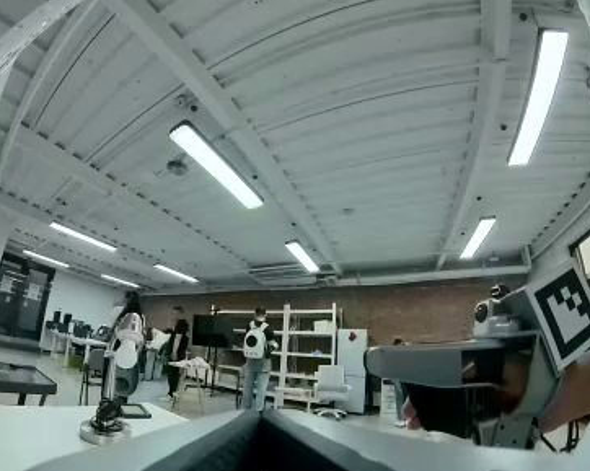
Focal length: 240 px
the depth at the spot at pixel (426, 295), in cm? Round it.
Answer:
Close to 458 centimetres.
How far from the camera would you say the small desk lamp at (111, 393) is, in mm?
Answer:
Depth: 455 millimetres.
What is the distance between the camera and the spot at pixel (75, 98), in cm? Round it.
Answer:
It's roughly 156 centimetres from the lens.
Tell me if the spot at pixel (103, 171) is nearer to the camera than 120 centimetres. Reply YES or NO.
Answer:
NO
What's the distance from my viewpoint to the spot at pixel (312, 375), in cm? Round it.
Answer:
The depth is 410 centimetres.
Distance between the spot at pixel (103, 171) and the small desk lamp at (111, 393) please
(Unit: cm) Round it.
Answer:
About 297 centimetres, straight-line.
